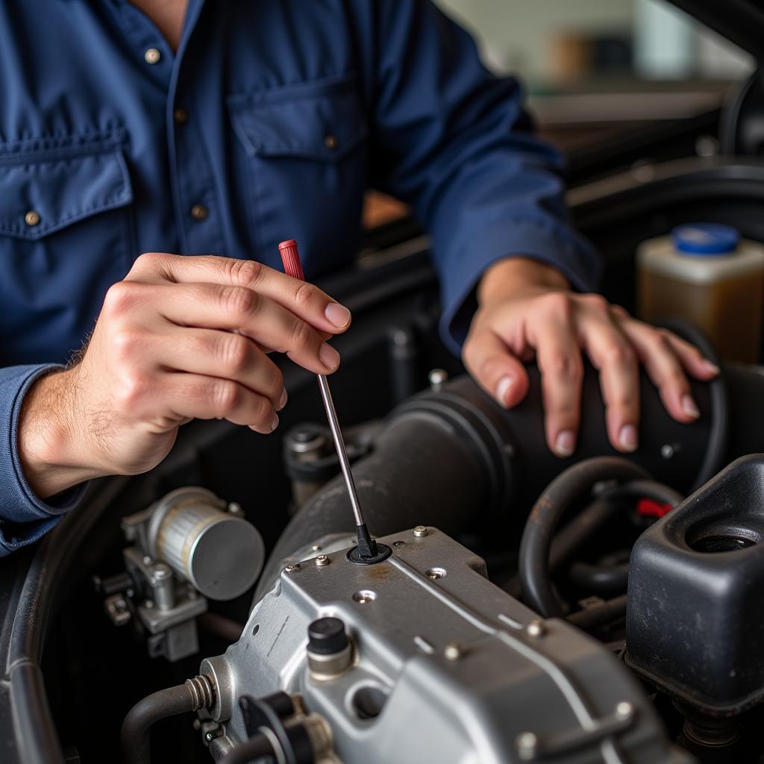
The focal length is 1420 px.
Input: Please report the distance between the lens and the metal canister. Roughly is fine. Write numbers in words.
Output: Thirty-four inches.
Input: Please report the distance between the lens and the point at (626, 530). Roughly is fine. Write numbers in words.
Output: Thirty-nine inches.
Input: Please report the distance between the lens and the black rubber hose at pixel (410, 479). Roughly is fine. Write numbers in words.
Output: Thirty-seven inches.
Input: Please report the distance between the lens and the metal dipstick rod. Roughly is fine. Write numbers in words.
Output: Thirty-one inches.
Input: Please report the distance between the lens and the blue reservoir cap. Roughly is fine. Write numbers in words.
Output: Fifty inches.
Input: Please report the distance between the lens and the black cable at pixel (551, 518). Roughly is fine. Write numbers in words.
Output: Thirty-three inches.
